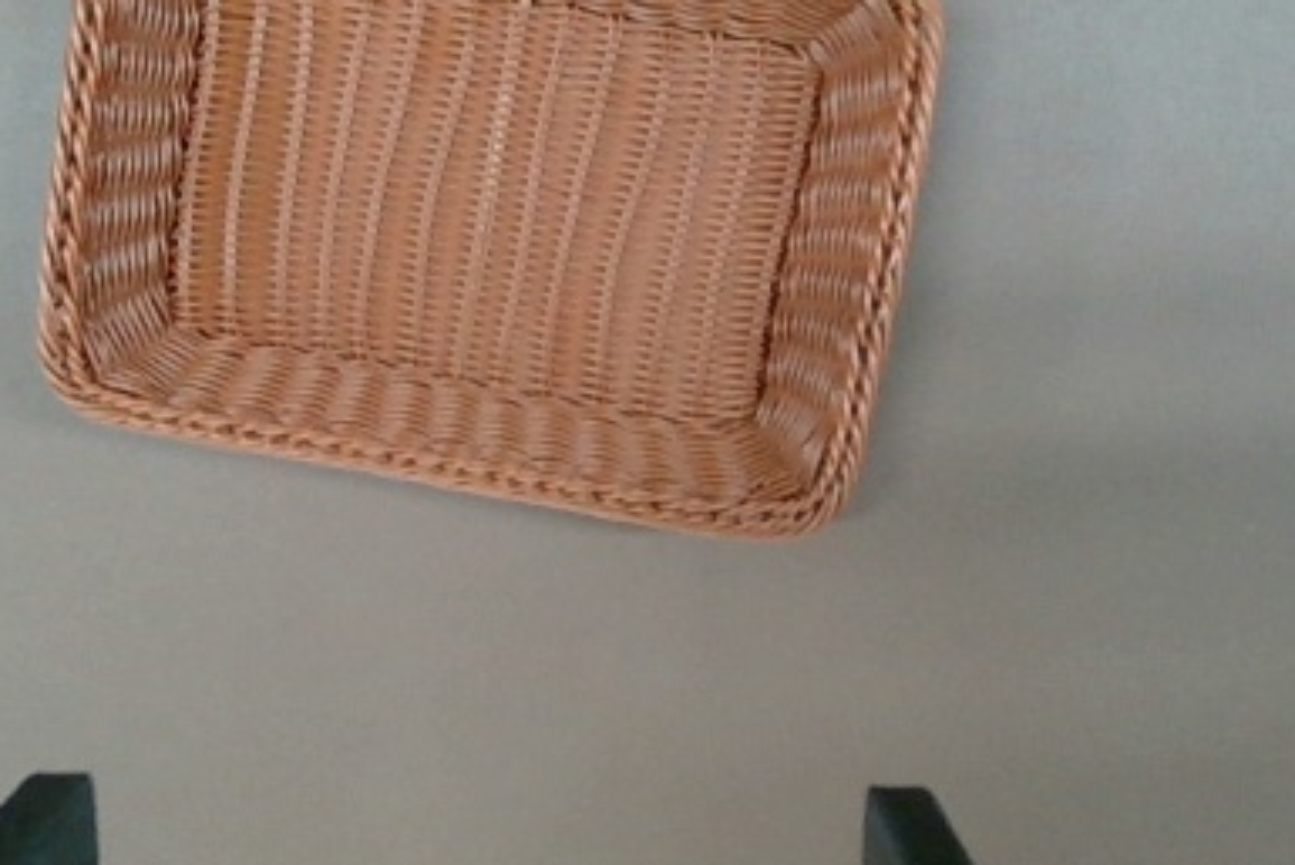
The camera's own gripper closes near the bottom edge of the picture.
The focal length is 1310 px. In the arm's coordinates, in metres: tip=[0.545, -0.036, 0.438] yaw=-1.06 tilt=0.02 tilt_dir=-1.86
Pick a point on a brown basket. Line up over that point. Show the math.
Brown basket: at (122, 116)
Going straight down, the gripper lands at: (533, 410)
Error right in the image ~ -0.167 m
Error up in the image ~ 0.131 m
Image right, in the arm's axes = (cos(yaw), sin(yaw)) = (cos(-1.06), sin(-1.06)) = (0.489, -0.872)
Image up, in the arm's axes = (-sin(yaw), cos(yaw)) = (0.872, 0.489)
Move = error right * image right + error up * image up = -0.167 * (0.489, -0.872) + 0.131 * (0.872, 0.489) = (0.033, 0.210) m
New position = tip + move = (0.545, -0.036) + (0.033, 0.210) = (0.578, 0.174) m
Distance to move = sqrt(0.033**2 + 0.210**2) = 0.213 m
Lined up to begin with (within 0.02 m)? 0.213 >= 0.02, so no
